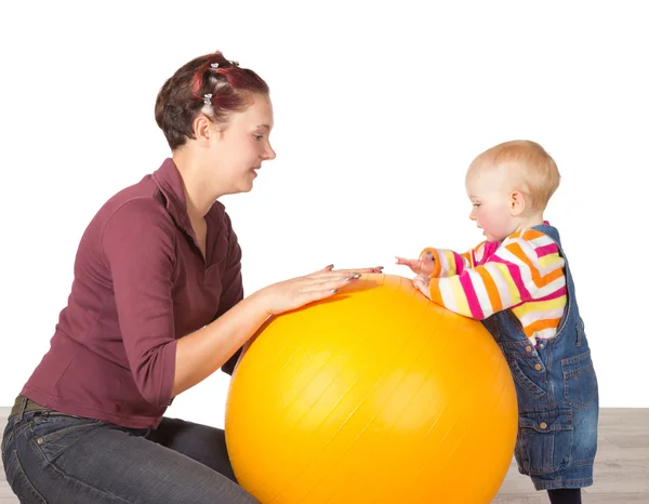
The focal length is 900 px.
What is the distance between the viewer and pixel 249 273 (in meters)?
5.19

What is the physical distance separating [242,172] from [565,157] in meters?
3.28

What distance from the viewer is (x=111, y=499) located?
2.20m

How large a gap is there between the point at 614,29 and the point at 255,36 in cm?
213

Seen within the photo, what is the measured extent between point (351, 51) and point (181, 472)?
3.53 meters

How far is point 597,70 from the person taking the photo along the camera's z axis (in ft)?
17.5

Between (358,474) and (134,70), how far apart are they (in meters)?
3.63

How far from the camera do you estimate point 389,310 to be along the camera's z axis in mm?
2221

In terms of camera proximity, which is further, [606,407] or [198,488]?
[606,407]

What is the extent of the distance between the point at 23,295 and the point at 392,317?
11.8 feet

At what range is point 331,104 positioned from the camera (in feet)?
17.3

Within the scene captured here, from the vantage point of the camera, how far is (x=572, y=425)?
2.58 m

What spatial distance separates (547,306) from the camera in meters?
2.54

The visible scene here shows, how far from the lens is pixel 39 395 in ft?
7.72

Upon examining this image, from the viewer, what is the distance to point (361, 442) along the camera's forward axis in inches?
82.4

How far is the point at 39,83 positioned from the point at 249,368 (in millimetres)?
3475

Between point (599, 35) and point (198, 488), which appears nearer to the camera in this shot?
point (198, 488)

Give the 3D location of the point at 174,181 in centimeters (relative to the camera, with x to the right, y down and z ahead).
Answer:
(-41, -20, 247)

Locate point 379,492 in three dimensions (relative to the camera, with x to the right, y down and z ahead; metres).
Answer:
(0.13, 0.57, 2.12)

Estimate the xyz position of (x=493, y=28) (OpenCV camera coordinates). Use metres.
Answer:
(1.00, -1.32, 5.31)

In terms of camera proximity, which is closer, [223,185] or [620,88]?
[223,185]
